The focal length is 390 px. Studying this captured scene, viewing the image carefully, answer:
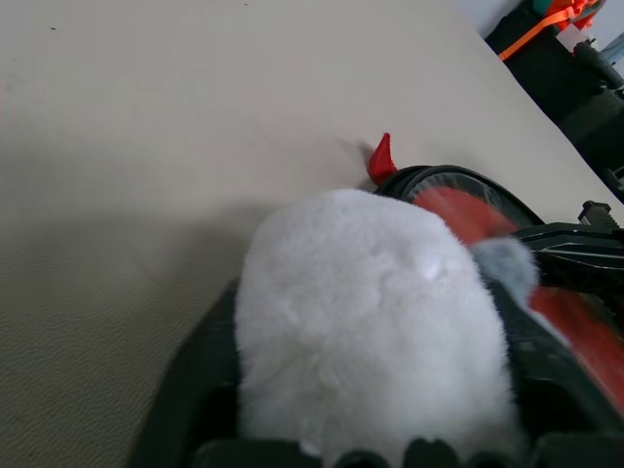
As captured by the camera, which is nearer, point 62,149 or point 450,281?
point 450,281

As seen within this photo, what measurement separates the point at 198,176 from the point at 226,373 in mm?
84

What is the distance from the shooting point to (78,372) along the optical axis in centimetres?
8.2

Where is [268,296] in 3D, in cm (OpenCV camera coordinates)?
(-0.8, 1.0, 6.6)

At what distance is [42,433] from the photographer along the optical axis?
0.242 ft

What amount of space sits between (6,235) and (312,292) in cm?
7.6

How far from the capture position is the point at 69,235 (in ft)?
0.31

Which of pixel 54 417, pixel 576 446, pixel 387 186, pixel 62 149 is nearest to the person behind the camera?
pixel 576 446

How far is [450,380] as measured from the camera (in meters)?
0.06

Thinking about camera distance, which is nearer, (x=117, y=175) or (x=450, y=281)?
(x=450, y=281)

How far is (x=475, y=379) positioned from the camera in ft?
0.20

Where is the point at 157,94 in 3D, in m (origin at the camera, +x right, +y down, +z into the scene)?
(-0.056, -0.052, 0.137)

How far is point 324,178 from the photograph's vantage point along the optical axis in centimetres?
17.0

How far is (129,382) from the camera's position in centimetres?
8.6

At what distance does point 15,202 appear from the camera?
92 mm

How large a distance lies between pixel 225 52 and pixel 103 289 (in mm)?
128

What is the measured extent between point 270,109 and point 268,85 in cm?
1.7

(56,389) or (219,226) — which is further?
(219,226)

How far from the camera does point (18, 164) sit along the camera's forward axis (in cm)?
9.7

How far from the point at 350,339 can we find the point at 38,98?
0.11 meters

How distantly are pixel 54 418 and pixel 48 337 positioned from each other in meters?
0.02

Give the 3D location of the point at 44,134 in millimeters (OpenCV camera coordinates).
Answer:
(-75, -29, 105)

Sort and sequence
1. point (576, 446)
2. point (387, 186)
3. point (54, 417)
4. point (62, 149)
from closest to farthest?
point (576, 446)
point (54, 417)
point (62, 149)
point (387, 186)
